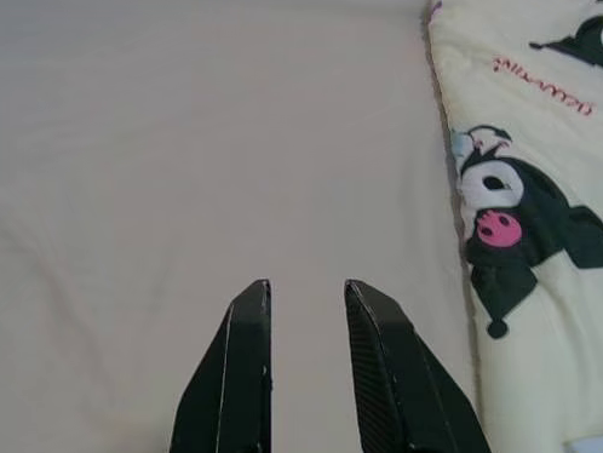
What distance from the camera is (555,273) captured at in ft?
1.479

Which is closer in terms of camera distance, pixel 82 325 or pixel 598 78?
pixel 82 325

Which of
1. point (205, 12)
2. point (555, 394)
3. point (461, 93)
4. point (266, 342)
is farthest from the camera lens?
point (205, 12)

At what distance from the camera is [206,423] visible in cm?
6.9

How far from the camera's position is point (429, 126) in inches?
25.35

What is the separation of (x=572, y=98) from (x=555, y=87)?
2.6 cm

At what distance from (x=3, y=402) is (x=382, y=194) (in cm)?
40.6

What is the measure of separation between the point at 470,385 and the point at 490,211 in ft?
0.574

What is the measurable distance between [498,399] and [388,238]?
183mm

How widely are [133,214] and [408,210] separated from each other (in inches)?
11.32

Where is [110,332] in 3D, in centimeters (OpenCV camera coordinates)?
(-15.8, 8.8, 39.7)

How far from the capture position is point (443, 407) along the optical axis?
74 millimetres

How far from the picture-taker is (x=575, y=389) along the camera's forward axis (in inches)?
15.14

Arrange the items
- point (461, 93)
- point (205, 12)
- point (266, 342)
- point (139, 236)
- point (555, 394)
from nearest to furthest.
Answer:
1. point (266, 342)
2. point (555, 394)
3. point (139, 236)
4. point (461, 93)
5. point (205, 12)

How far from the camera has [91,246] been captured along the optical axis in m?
0.446

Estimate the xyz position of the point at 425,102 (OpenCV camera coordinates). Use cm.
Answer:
(16.8, -16.9, 68.2)

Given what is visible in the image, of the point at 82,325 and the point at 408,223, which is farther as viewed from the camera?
the point at 408,223

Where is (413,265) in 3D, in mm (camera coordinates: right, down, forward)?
(109, 38, 488)

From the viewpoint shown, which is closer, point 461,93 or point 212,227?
point 212,227

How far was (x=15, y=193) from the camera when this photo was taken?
471 millimetres

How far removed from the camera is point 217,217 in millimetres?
494

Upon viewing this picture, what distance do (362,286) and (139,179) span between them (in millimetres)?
450

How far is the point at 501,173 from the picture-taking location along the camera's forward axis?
52.1 centimetres
